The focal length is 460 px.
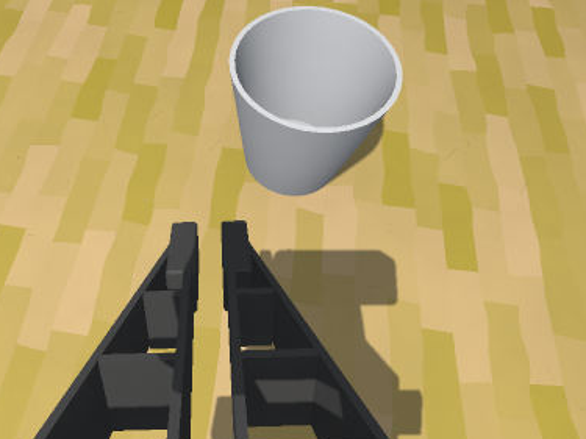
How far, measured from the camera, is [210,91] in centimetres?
33.5

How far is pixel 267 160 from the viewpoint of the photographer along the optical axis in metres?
0.26

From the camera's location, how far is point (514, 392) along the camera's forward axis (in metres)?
0.27

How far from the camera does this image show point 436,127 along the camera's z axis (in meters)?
0.35

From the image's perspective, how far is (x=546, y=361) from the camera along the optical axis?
28.5cm

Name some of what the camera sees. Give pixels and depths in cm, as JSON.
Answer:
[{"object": "cup", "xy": [308, 89], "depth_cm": 30.6}]

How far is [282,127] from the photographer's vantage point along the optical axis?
223 millimetres

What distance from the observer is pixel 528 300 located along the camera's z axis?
0.30 meters

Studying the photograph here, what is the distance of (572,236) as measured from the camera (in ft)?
1.06
